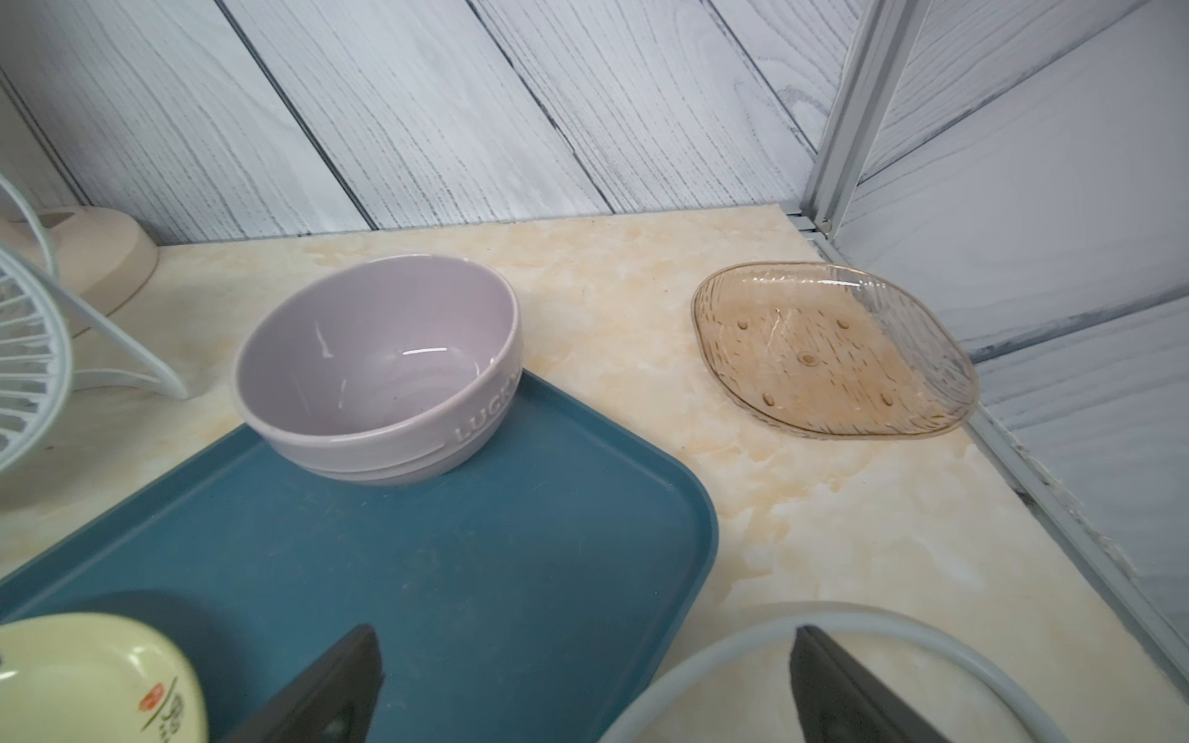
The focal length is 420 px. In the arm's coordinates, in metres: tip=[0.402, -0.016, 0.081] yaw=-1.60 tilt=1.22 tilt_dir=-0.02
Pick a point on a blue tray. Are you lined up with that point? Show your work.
Blue tray: pixel (449, 548)
Spot straight below the gripper: (594, 685)
Gap right in the image ≈ -0.060 m
Gap up in the image ≈ 0.044 m
Image right, in the arm's axes = (cos(yaw), sin(yaw)) = (cos(-1.60), sin(-1.60)) = (-0.029, -1.000)
Image up, in the arm's axes = (-sin(yaw), cos(yaw)) = (1.000, -0.029)
Move = gap right · image right + gap up · image up = -0.060 · (-0.029, -1.000) + 0.044 · (1.000, -0.029) = (0.046, 0.059) m
Goal = tip + move = (0.402, -0.016) + (0.046, 0.059) = (0.448, 0.043) m
Distance to move = √(0.046² + 0.059²) = 0.075 m
Lined up (within 0.02 m)? 0.075 ≥ 0.02, so no
